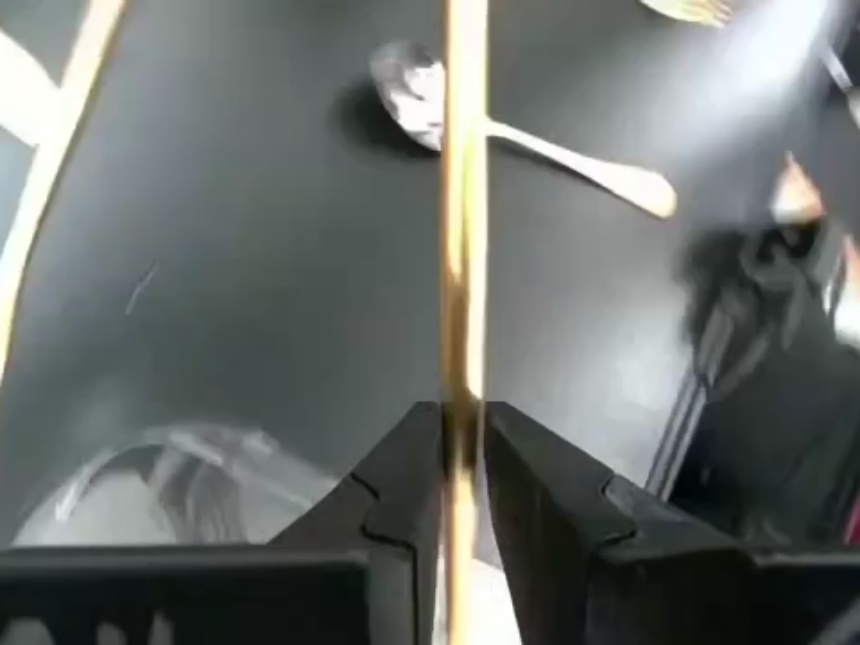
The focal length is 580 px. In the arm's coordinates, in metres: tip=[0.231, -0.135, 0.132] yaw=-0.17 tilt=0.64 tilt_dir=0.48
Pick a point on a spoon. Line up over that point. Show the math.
Spoon: pixel (407, 70)
Spot straight below the gripper: (266, 384)
Gap right in the image ≈ 0.061 m
Gap up in the image ≈ 0.134 m
Image right, in the arm's axes = (cos(yaw), sin(yaw)) = (cos(-0.17), sin(-0.17)) = (0.986, -0.169)
Image up, in the arm's axes = (-sin(yaw), cos(yaw)) = (0.169, 0.986)
Move = gap right × image right + gap up × image up = 0.061 × (0.986, -0.169) + 0.134 × (0.169, 0.986) = (0.083, 0.122) m
Goal = tip + move = (0.231, -0.135) + (0.083, 0.122) = (0.314, -0.013) m
Distance to move = √(0.083² + 0.122²) = 0.148 m
Lined up already (within 0.02 m)? 0.148 ≥ 0.02, so no
